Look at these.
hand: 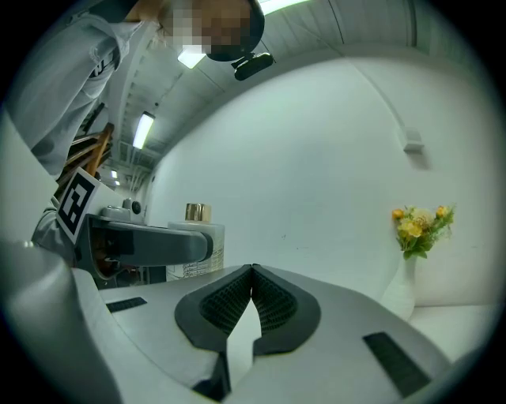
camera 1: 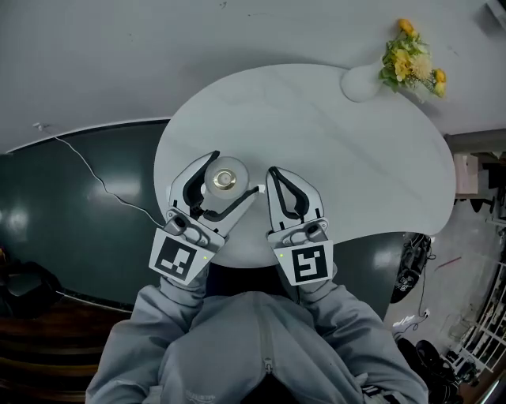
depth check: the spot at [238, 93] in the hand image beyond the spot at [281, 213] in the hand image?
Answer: yes
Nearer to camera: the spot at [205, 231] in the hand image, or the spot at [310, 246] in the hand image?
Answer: the spot at [205, 231] in the hand image
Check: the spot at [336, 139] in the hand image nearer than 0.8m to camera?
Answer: yes
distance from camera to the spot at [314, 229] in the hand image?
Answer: roughly 0.384m
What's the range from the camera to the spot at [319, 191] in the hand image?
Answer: roughly 0.399m
